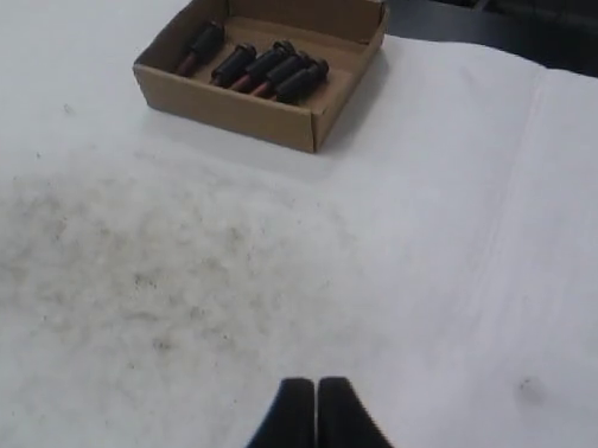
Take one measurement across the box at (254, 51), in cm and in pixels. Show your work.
True size ≈ 16.6 cm
Edges: (166, 27), (357, 81)
Size in pixels = sqrt((357 - 166)^2 + (81 - 27)^2) = 198 px
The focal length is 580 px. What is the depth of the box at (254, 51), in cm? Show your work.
Distance from the camera = focal length * true size / size in pixels = 580 * 16.6 / 198 = 48.6 cm
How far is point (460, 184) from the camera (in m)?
0.419
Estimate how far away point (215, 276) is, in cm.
37.7
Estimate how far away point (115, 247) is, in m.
0.393
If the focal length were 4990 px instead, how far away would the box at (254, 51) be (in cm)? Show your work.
Distance from the camera = focal length * true size / size in pixels = 4990 * 16.6 / 198 = 418.4 cm
